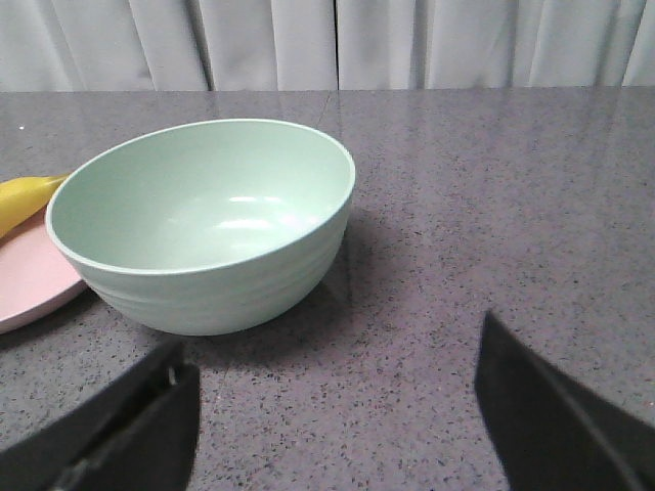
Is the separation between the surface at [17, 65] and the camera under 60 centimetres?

no

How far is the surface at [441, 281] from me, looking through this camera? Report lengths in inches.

15.0 inches or so.

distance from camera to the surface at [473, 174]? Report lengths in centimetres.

Depth: 51.5 centimetres.

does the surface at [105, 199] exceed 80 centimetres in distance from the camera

no

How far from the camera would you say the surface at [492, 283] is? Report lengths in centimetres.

Its depth is about 37.8 centimetres.

